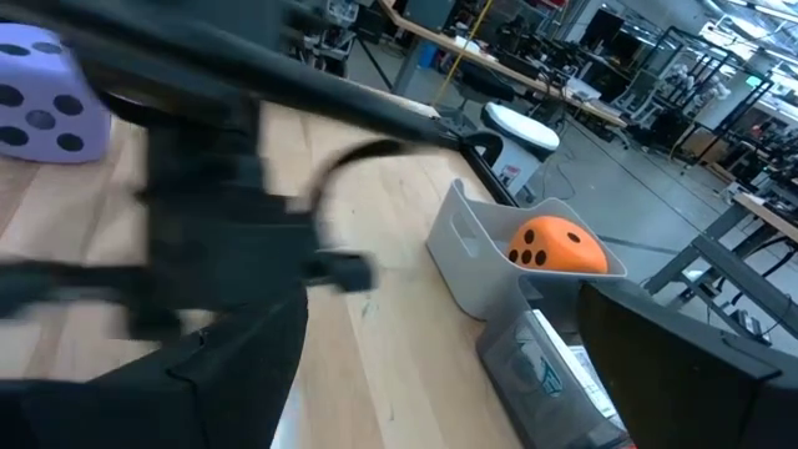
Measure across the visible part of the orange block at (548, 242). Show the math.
True size ≈ 9.7 cm
Endpoints: (511, 240), (600, 246)
Size in pixels = √((600 − 511)² + (246 − 240)²) = 89 px
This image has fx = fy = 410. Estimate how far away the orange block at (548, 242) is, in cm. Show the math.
Depth = focal length × true size / size in pixels = 410 × 9.7 / 89 = 44.7 cm
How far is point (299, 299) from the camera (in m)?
0.098
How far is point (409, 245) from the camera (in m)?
0.453
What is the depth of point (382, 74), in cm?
350.3
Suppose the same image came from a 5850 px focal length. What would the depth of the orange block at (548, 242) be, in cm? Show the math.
Depth = focal length × true size / size in pixels = 5850 × 9.7 / 89 = 637.6 cm
